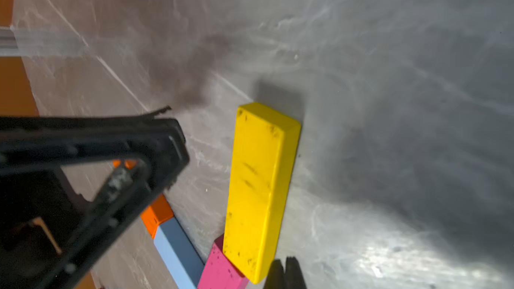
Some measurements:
Q1. The light blue block near (178, 252) length?
(A) 3.7 cm
(B) 5.5 cm
(C) 2.5 cm
A1. B

Q2. Out of the yellow block near (267, 131) and the orange block near (158, 213), which is closer in?
(A) the yellow block
(B) the orange block
A2. A

Q3. Which is more close to camera, the magenta block near (222, 282) or the light blue block near (178, 252)?
(A) the magenta block
(B) the light blue block
A3. A

